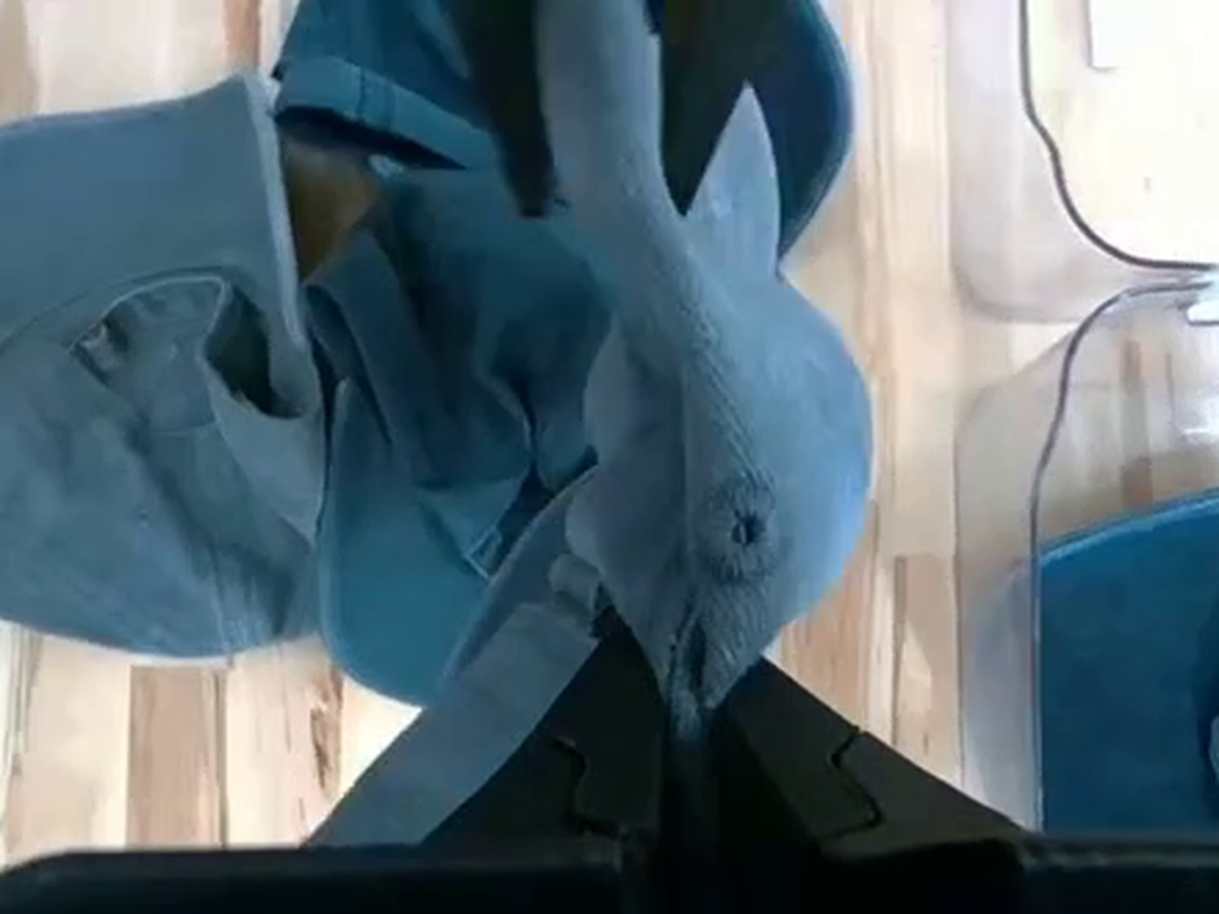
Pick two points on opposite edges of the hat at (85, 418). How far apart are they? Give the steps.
Physical size ≈ 21.6 cm
Edges: (68, 636), (110, 111)
Size in pixels = √((110 - 68)² + (636 - 111)²) = 527 px
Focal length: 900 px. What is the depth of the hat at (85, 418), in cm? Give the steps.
Depth = focal length × physical size / size in pixels = 900 × 21.6 / 527 = 36.9 cm
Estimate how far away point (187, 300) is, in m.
0.361
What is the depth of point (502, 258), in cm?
31.6
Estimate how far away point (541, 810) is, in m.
0.062
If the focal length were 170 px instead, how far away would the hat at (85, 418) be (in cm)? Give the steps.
Depth = focal length × physical size / size in pixels = 170 × 21.6 / 527 = 7.0 cm
